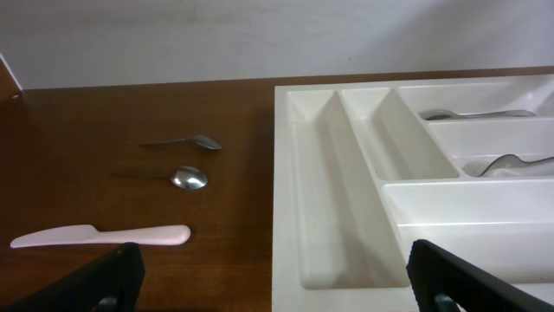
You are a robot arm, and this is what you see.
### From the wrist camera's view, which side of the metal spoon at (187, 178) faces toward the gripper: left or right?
right

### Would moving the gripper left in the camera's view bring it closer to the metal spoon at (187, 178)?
yes

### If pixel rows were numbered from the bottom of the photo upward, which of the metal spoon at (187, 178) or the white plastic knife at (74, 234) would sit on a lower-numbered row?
the white plastic knife

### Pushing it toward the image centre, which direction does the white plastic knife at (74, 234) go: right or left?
right

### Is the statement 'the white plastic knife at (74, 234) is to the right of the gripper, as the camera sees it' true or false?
false

